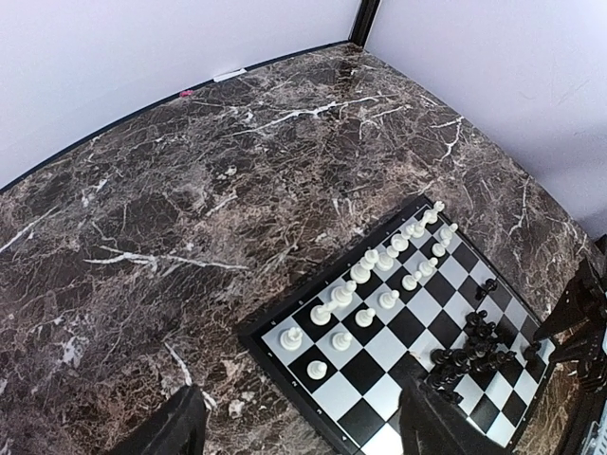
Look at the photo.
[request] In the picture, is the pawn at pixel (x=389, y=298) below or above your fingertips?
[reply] Above
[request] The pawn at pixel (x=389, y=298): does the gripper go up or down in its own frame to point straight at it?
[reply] Down
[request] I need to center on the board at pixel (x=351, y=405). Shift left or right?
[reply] Right
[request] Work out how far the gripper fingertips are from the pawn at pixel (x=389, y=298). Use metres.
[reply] 0.218 metres
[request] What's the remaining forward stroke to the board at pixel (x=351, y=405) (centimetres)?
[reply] 10.0 centimetres
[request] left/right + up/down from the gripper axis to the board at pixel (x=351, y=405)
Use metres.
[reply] Right 0.044 metres, then down 0.147 metres
